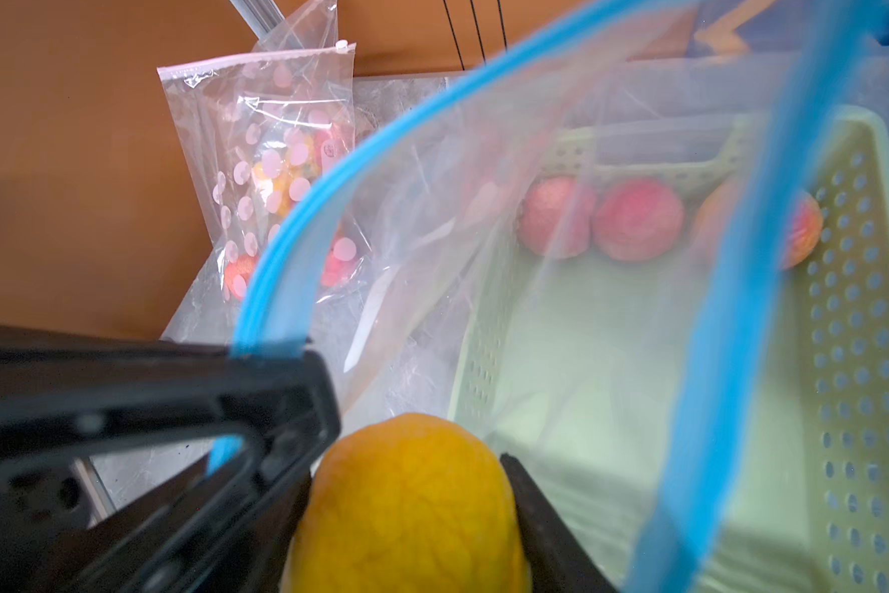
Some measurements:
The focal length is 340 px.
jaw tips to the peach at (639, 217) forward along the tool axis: 7.4in
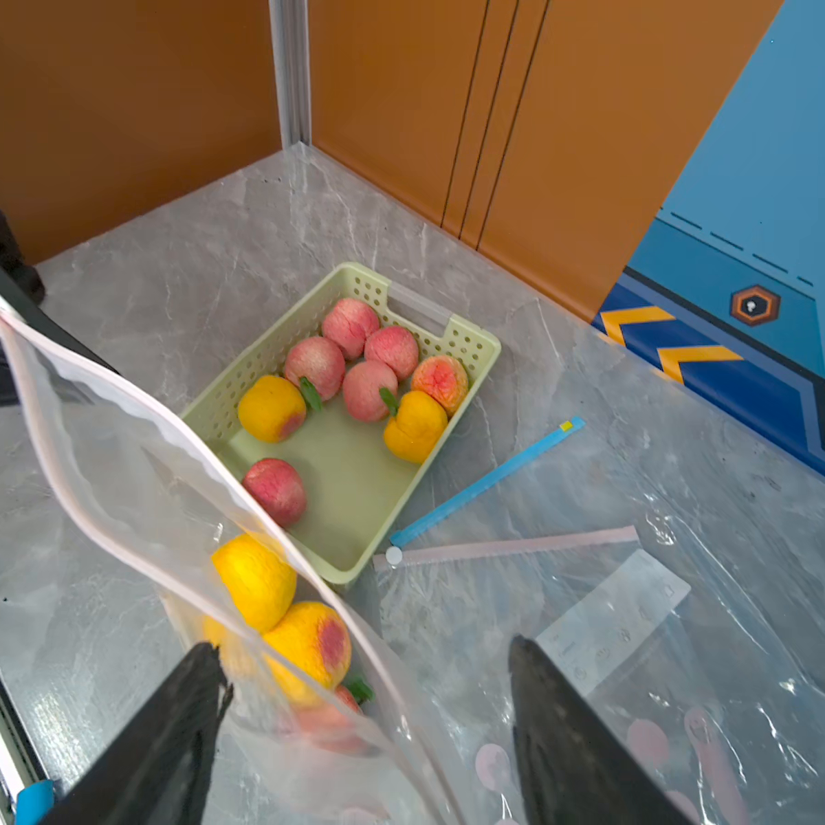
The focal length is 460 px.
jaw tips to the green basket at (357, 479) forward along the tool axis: 13.2in
